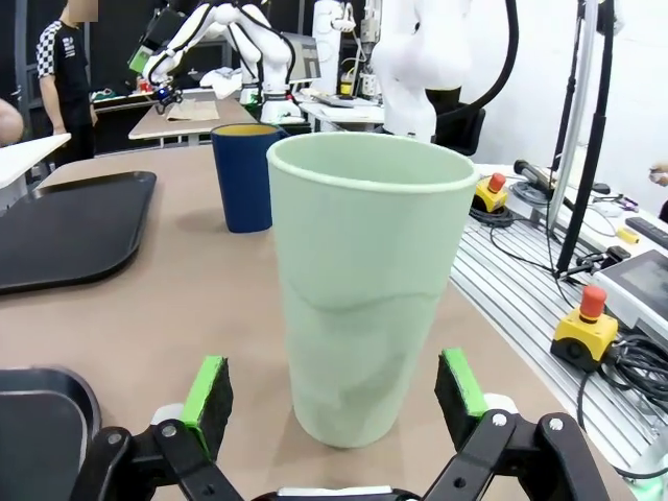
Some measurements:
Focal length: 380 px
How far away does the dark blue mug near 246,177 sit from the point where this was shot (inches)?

about 15.6 in

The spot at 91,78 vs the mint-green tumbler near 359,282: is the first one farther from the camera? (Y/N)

Y

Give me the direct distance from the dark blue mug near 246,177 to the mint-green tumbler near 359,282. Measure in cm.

about 29.8 cm

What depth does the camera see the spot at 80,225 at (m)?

about 0.420 m

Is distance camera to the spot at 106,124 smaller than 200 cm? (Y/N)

N

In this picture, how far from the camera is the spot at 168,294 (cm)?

about 31.5 cm

